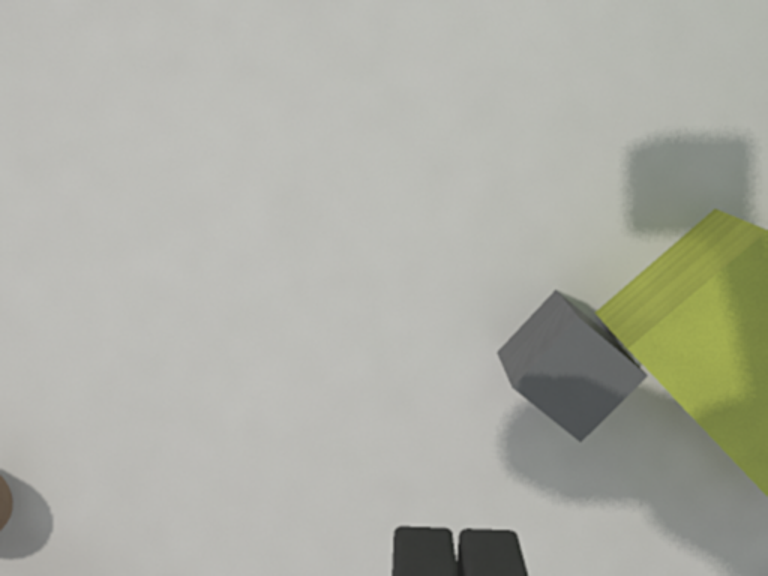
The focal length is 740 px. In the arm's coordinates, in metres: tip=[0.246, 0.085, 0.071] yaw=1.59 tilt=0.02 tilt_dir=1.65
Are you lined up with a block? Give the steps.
Block: at (569, 366)
Going straight down, the gripper lands at: (411, 305)
Offset right in the image ≈ 0.048 m
Offset up in the image ≈ -0.009 m
Image right, in the arm's axes = (cos(yaw), sin(yaw)) = (cos(1.59), sin(1.59)) = (-0.019, 1.000)
Image up, in the arm's axes = (-sin(yaw), cos(yaw)) = (-1.000, -0.019)
Move = offset right × image right + offset up × image up = 0.048 × (-0.019, 1.000) + (-0.009) × (-1.000, -0.019) = (0.008, 0.048) m
Goal = tip + move = (0.246, 0.085) + (0.008, 0.048) = (0.254, 0.133) m
Length of the move = √(0.008² + 0.048²) = 0.049 m
Lined up (within 0.02 m)? 0.049 ≥ 0.02, so no
